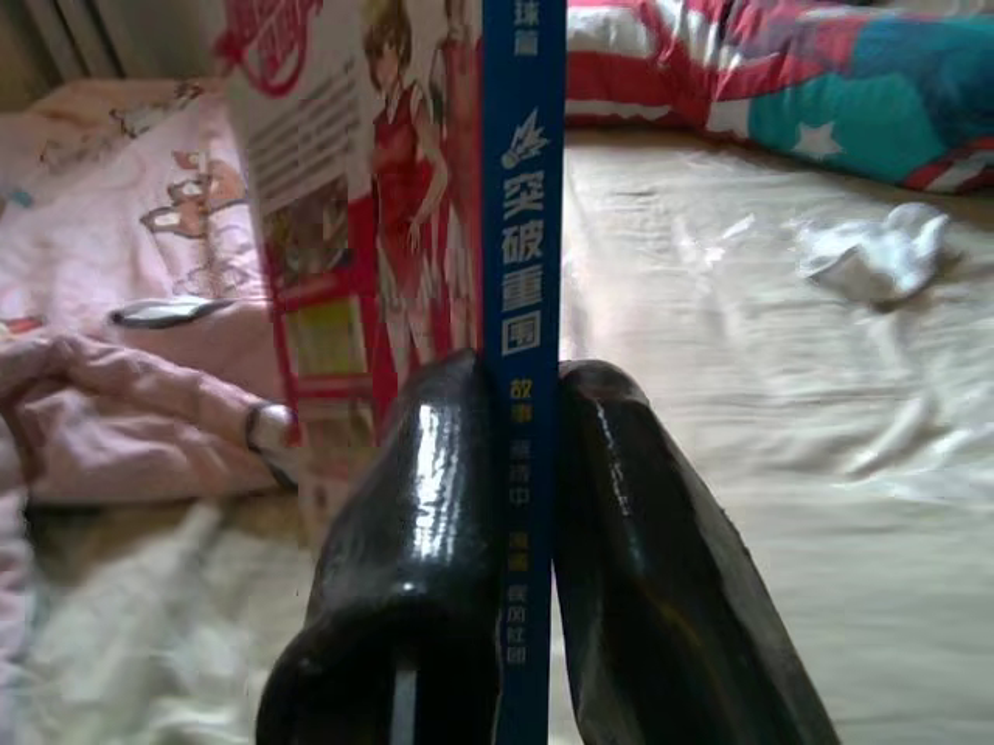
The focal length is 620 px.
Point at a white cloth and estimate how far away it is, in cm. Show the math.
Pixel: (875, 263)
Opposite edges: (801, 276), (944, 243)
Apparent span = √((944 - 801)² + (276 - 243)²) = 147 px
Actual span ≈ 16.3 cm
Distance = focal length × actual span / apparent span = 620 × 16.3 / 147 = 68.7 cm
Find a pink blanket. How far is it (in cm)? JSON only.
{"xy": [129, 407], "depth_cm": 48.7}
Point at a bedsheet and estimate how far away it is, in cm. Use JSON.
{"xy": [833, 418], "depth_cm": 54.1}
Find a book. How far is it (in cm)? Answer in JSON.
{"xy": [398, 123], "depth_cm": 12.4}
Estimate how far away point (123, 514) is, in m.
0.482
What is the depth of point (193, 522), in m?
0.465
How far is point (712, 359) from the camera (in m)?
0.612
